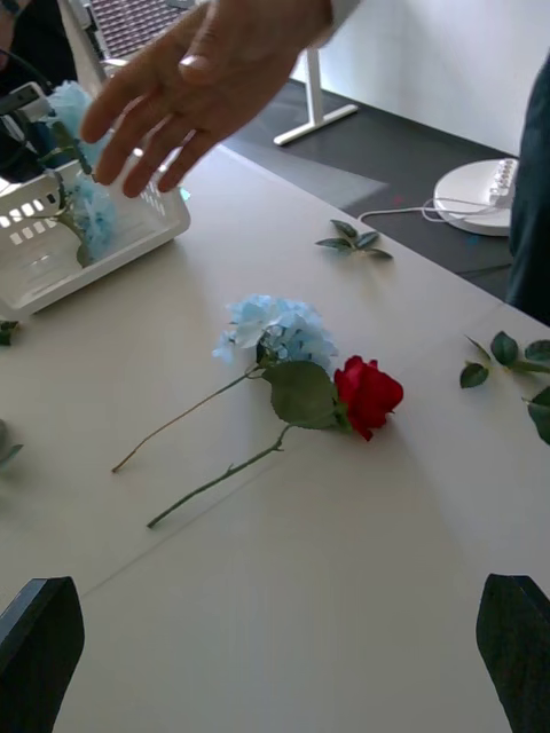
Give the depth of the spot at pixel (423, 310) relative to the camera. Answer in a sentence.
=> The spot at pixel (423, 310) sits about 64 centimeters away.
So how far away from us is the spot at pixel (411, 176) in this picture? Answer in a sentence.
=> It's 228 centimeters away.
How far into the scene is the spot at pixel (445, 118), counting from the camera? Answer in a sentence.
=> I'd estimate 241 centimeters.
